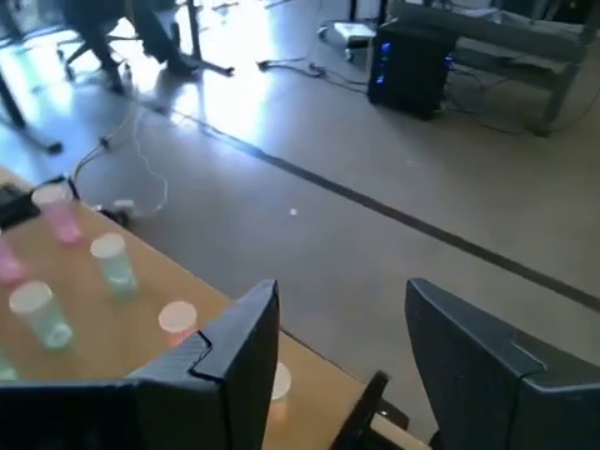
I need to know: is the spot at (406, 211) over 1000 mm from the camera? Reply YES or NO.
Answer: YES
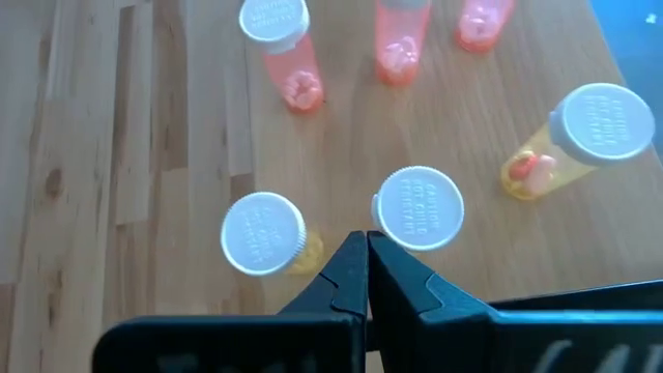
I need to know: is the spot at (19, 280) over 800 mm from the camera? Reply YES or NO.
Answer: NO
